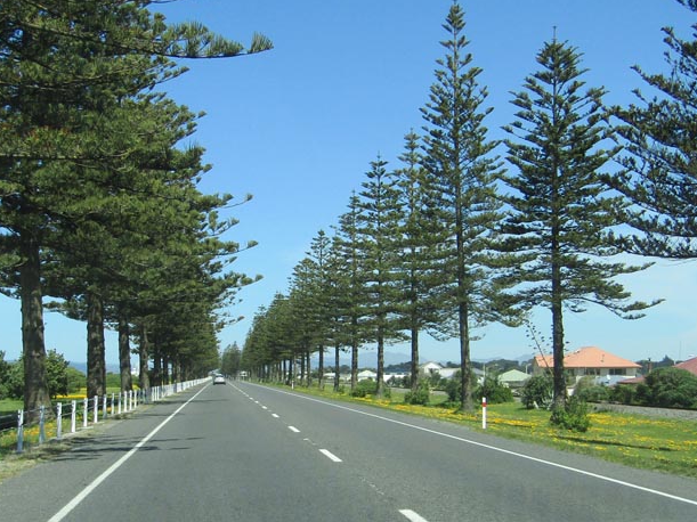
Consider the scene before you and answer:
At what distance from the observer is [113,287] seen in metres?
31.9

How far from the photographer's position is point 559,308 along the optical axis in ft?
130

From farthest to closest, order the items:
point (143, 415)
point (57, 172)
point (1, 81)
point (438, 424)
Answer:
point (143, 415)
point (438, 424)
point (57, 172)
point (1, 81)

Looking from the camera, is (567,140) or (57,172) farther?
(567,140)

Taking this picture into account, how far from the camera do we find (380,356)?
62.5 m

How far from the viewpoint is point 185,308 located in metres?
48.3

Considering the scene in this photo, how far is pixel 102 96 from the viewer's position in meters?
14.8

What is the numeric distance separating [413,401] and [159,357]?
29990 mm

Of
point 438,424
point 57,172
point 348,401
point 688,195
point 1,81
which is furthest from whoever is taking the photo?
point 348,401

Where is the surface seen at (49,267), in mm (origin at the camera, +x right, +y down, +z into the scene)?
(-11441, 239, 30559)

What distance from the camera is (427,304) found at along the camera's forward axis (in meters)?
51.8

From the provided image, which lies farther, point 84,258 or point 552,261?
point 552,261

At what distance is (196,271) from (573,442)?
28.5 m

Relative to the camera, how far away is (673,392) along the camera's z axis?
2223 inches

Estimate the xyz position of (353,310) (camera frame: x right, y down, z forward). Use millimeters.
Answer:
(317, 3923, 64834)

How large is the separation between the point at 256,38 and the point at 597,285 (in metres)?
30.4

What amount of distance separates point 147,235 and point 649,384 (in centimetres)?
4600

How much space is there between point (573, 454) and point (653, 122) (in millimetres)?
9323

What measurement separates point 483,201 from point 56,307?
23.3m

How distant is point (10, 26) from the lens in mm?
13107

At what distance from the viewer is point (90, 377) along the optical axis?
35426 millimetres

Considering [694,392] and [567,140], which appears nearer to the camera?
[567,140]

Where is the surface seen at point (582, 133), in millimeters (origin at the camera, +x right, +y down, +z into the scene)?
(10810, -5905, 39203)
